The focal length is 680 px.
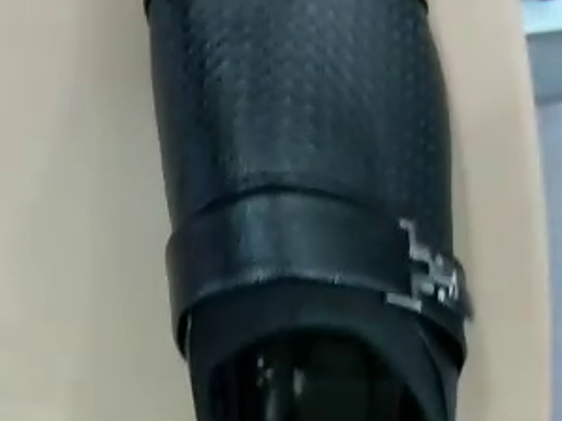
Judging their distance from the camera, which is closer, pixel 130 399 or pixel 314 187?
pixel 314 187

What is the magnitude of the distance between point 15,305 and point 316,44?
0.159 meters

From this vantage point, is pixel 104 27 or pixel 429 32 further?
pixel 104 27

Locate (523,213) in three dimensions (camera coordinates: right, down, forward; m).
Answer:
(0.088, 0.000, 0.237)

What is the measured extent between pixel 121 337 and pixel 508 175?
156mm

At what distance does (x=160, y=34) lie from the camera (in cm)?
19.3

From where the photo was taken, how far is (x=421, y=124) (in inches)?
7.53

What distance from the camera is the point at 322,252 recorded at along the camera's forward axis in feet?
0.521

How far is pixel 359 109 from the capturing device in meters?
0.178

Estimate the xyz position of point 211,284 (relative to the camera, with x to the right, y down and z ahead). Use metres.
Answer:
(-0.016, 0.018, 0.162)

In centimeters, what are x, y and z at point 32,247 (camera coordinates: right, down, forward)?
(-9.5, 1.3, 24.9)

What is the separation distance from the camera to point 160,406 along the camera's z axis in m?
0.259

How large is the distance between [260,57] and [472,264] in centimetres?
11.5

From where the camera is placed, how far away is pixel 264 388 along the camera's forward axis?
15.9 centimetres

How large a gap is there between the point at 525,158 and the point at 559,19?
19.82 inches

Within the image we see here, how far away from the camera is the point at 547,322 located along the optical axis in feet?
0.802

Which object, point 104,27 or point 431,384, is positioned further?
point 104,27

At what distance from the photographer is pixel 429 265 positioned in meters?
0.171

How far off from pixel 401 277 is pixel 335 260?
0.018 meters

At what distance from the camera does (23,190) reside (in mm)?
245

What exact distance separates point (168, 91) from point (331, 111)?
0.047 m

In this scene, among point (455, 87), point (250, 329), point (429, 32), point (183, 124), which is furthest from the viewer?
point (455, 87)

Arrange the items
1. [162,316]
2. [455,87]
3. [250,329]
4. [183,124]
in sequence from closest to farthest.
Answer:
1. [250,329]
2. [183,124]
3. [455,87]
4. [162,316]
